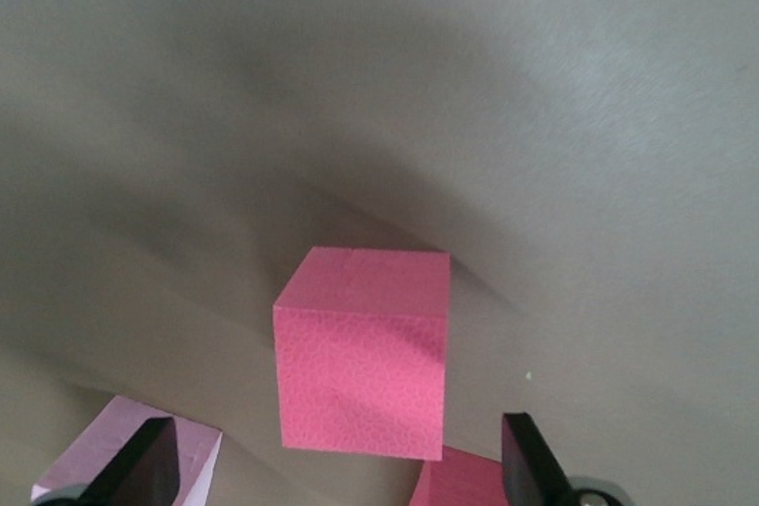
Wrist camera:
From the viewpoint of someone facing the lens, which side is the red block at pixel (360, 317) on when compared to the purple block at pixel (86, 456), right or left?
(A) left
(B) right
(A) left
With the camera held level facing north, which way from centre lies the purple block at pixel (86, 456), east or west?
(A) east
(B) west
(B) west
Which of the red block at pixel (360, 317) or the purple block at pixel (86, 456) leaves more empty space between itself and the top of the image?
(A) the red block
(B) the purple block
(B) the purple block
